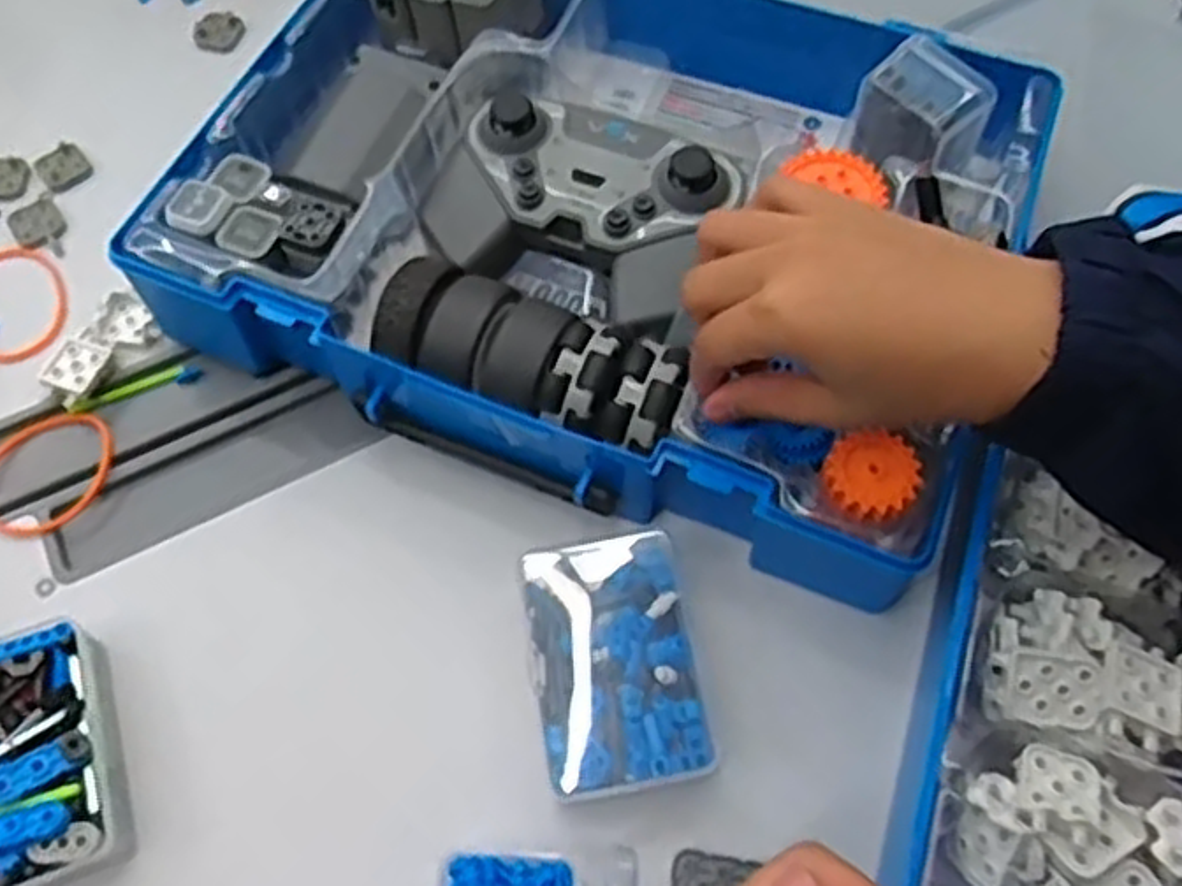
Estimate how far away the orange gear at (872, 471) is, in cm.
39.9
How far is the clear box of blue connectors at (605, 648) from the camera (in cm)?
42.1
